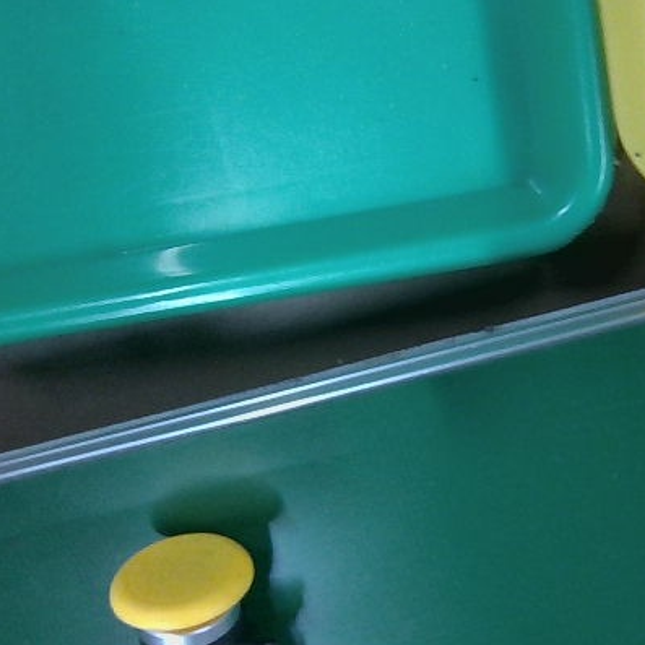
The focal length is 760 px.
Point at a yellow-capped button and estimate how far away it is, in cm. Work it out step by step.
Position in the image: (182, 582)
Edge pixels: (111, 600), (252, 565)
Apparent size = √((252 − 111)² + (600 − 565)²) = 145 px
Actual size ≈ 3.9 cm
Distance = focal length × actual size ÷ apparent size = 760 × 3.9 ÷ 145 = 20.4 cm
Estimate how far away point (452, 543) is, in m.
0.225
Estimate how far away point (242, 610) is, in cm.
22.6
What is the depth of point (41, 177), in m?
0.258
